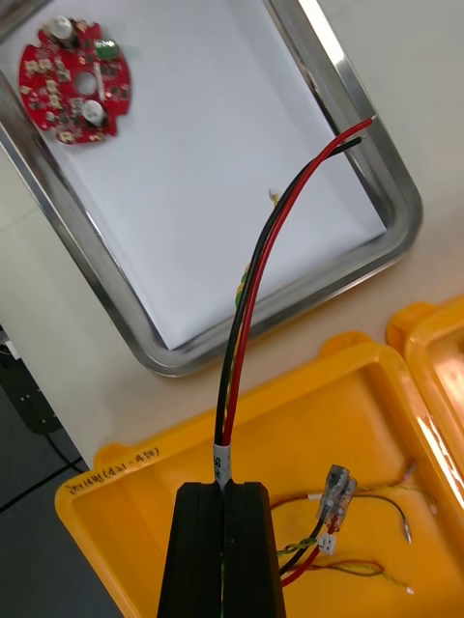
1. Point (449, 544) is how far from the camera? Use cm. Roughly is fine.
Point (449, 544) sits about 35 cm away.
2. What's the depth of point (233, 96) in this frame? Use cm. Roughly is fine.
The camera is 30 cm from point (233, 96).
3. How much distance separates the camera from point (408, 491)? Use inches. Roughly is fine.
It's 14 in away.
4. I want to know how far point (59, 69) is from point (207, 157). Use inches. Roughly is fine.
Approximately 5 in.
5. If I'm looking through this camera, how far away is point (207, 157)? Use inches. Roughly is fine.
Approximately 12 in.
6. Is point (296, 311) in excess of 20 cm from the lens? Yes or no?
yes
